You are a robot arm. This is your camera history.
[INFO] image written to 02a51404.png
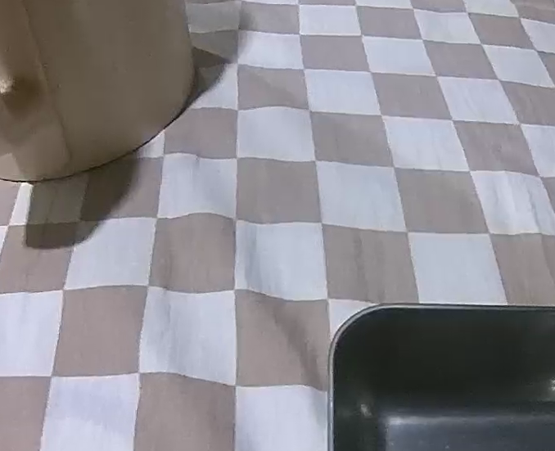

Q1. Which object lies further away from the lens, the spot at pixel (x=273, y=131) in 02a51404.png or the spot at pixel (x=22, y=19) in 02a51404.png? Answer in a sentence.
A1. Between the spot at pixel (x=273, y=131) in 02a51404.png and the spot at pixel (x=22, y=19) in 02a51404.png, the object deeper in the scene is the spot at pixel (x=273, y=131) in 02a51404.png.

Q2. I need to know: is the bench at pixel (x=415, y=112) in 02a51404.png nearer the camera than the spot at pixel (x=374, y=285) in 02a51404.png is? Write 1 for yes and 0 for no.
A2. 0

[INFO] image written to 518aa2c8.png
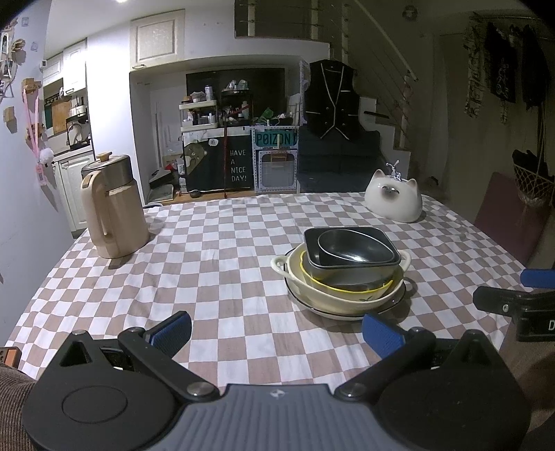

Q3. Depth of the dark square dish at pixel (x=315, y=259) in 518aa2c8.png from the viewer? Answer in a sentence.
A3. The picture puts the dark square dish at pixel (x=315, y=259) in 518aa2c8.png at a depth of 35 cm.

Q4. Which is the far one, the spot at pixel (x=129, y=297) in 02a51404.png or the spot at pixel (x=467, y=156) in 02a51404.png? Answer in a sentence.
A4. Of the spot at pixel (x=129, y=297) in 02a51404.png and the spot at pixel (x=467, y=156) in 02a51404.png, the more distant from the viewpoint is the spot at pixel (x=467, y=156) in 02a51404.png.

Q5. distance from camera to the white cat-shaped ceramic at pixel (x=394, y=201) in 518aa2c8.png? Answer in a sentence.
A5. The scene depth at the white cat-shaped ceramic at pixel (x=394, y=201) in 518aa2c8.png is 64 cm.

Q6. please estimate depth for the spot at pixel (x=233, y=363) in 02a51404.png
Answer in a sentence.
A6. Seen from the camera, the spot at pixel (x=233, y=363) in 02a51404.png lies at a depth of 23 cm.

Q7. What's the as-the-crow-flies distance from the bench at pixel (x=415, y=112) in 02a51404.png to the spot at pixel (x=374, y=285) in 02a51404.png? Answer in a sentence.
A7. The 3D distance between the bench at pixel (x=415, y=112) in 02a51404.png and the spot at pixel (x=374, y=285) in 02a51404.png comes to 12 cm.

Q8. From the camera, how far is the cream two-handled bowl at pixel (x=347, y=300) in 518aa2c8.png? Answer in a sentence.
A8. The cream two-handled bowl at pixel (x=347, y=300) in 518aa2c8.png lies at roughly 32 cm from the camera.

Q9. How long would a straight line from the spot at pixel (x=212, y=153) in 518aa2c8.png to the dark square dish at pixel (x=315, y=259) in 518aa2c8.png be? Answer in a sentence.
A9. The distance separating the spot at pixel (x=212, y=153) in 518aa2c8.png and the dark square dish at pixel (x=315, y=259) in 518aa2c8.png is roughly 205 cm.

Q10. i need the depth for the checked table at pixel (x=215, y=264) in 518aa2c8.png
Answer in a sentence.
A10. The distance between the lens and the checked table at pixel (x=215, y=264) in 518aa2c8.png is 50 cm.

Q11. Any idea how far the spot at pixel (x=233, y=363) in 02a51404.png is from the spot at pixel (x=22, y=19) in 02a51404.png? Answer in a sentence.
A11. A straight line from the spot at pixel (x=233, y=363) in 02a51404.png to the spot at pixel (x=22, y=19) in 02a51404.png would be 17 cm long.

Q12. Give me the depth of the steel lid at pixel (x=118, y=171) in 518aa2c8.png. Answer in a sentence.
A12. From where the picture was taken, the steel lid at pixel (x=118, y=171) in 518aa2c8.png is about 46 cm away.

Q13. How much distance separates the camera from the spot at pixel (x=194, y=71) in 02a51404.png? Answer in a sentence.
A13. From the look of it, the spot at pixel (x=194, y=71) in 02a51404.png is 35 cm from the camera.

